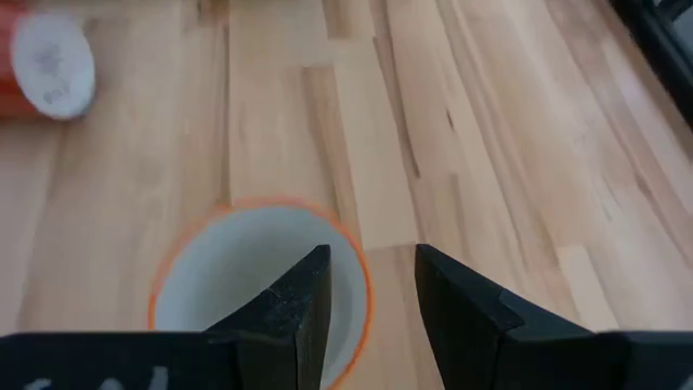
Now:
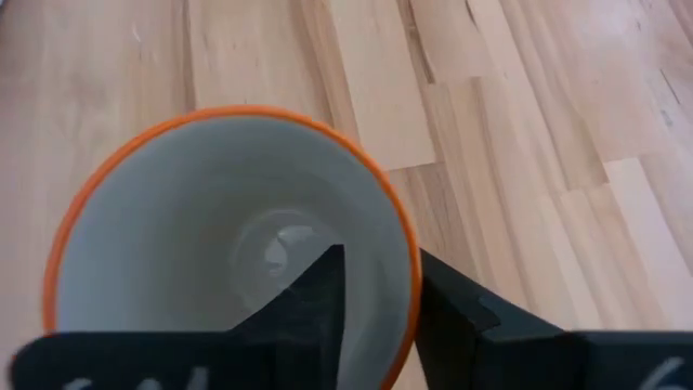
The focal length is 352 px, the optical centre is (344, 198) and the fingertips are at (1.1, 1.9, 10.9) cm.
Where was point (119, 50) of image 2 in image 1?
[173, 138]
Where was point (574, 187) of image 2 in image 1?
[531, 267]
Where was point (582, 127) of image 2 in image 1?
[538, 217]
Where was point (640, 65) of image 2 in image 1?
[585, 168]
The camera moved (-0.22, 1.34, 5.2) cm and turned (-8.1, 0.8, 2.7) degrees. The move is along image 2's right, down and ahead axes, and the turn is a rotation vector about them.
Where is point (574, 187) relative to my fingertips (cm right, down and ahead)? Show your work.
In image 1: (531, 267)
Lens distortion: small
Corrected for the turn = (531, 267) rotated by (8.1, -0.8, -2.7) degrees = (524, 208)
Parallax in x = 524 - 574 = -50 px
Pixels from centre = 524 - 344 = 180 px
Depth = (focal length * move right - pixels from centre * move ahead) / parallax = (352 * (-0.22) - 180 * 5.2) / (-50) = (-77.44 - 936) / (-50) = -1013.44 / (-50) = 20.3 cm
Right of the camera = (x - centre x) * depth / focal length = (574 - 344) * 20.3 / 352 = 13.3 cm
Down from the camera = (y - centre y) * depth / focal length = (187 - 198) * 20.3 / 352 = -0.6 cm
From the fingertips = (right, down, depth) - fingertips = (13.3, -0.6, 20.3) - (1.1, 1.9, 10.9) = (12.2, -2.5, 9.4) cm
Between the fingers? no
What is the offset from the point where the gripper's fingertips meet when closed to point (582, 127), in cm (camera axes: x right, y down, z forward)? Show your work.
In image 1: (538, 217)
Lens distortion: small
Corrected for the turn = (538, 217) rotated by (8.1, -0.8, -2.7) degrees = (532, 158)
Parallax in x = 532 - 582 = -50 px
Pixels from centre = 532 - 344 = 188 px
Depth = (focal length * move right - pixels from centre * move ahead) / parallax = (352 * (-0.22) - 188 * 5.2) / (-50) = (-77.44 - 977.6) / (-50) = -1055.04 / (-50) = 21.1 cm
Right of the camera ≈ 14.4 cm
Down from the camera ≈ -4.4 cm
From the fingertips = (right, down, depth) - fingertips = (14.4, -4.4, 21.1) - (1.1, 1.9, 10.9) = (13.3, -6.3, 10.2) cm
Between the fingers? no
